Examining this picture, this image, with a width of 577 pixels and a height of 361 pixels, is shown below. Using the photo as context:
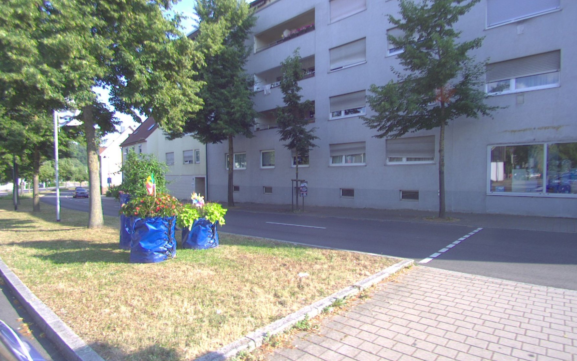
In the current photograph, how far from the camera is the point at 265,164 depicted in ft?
78.5

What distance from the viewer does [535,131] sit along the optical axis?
1293 cm

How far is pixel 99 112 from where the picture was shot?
37.4ft

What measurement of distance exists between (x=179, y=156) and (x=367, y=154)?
2071 centimetres

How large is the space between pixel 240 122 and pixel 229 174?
4079mm

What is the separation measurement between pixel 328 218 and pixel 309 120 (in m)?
7.59

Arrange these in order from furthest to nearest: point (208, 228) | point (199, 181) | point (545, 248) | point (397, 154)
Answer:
point (199, 181), point (397, 154), point (545, 248), point (208, 228)

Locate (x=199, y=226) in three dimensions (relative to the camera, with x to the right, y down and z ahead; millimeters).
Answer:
(-1876, 932, 6774)

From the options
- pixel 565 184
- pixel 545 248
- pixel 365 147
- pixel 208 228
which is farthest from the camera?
pixel 365 147

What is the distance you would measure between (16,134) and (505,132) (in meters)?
22.6

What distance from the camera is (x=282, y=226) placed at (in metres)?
12.1

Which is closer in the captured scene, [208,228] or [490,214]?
[208,228]

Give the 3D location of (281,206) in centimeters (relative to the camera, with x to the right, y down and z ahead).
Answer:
(-47, 171, 2212)

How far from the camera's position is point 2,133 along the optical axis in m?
15.5

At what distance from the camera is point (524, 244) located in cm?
803

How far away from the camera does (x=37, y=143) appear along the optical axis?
1608 cm

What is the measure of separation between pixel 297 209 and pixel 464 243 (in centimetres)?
1085

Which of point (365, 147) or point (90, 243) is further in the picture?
point (365, 147)

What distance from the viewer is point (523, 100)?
1320cm

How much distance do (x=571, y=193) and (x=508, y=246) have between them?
6.86m

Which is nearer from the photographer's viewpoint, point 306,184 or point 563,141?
point 563,141

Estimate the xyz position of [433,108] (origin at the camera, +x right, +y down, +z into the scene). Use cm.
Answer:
(591, -285, 1348)

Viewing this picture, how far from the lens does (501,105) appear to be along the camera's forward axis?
13647 millimetres
